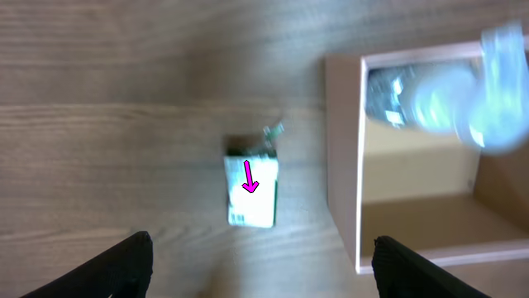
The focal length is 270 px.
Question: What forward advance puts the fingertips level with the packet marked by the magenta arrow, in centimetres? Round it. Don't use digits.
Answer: Eighteen centimetres

